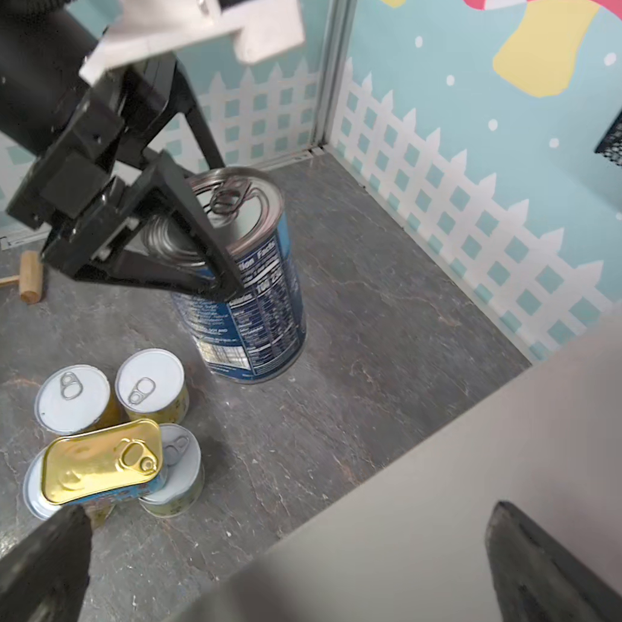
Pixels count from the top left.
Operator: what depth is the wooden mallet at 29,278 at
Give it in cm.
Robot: 56.7cm
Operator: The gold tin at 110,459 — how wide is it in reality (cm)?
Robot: 5.2cm
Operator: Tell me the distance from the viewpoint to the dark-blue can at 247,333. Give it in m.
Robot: 0.247m
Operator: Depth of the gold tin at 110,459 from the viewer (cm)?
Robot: 36.2cm
